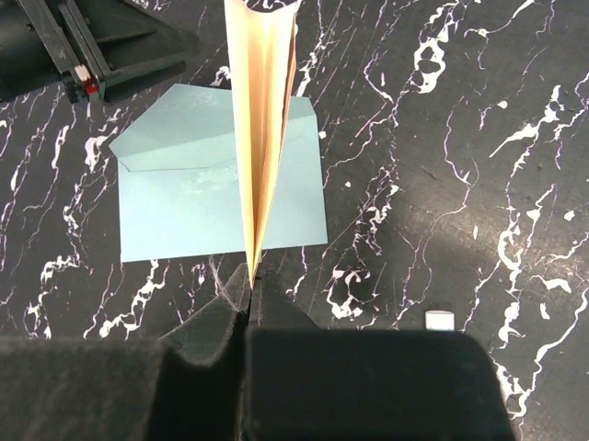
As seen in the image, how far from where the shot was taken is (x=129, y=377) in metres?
0.03

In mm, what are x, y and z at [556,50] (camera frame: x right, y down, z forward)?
(184, -120, 288)

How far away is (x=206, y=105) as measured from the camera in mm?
357

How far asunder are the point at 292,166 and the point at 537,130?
7.26 inches

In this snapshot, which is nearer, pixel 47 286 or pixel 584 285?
pixel 584 285

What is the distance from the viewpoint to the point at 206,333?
7.9cm

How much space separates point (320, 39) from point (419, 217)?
0.17 meters

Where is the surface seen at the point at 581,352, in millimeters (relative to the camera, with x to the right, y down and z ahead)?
(192, 89, 273)

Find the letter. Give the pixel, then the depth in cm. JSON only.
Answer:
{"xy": [259, 138], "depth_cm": 11.8}

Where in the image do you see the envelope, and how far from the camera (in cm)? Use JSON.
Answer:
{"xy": [179, 197], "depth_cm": 38.6}

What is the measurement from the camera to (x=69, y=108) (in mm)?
443

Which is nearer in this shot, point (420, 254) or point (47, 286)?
point (420, 254)

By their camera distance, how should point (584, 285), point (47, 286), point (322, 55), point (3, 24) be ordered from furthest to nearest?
1. point (47, 286)
2. point (322, 55)
3. point (584, 285)
4. point (3, 24)

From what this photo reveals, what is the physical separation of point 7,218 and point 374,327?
0.45 metres

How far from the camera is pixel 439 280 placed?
30.5cm

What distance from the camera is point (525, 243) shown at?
0.29m

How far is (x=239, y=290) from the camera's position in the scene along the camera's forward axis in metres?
0.11

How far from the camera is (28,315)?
0.45 meters

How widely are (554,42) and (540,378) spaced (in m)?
0.24
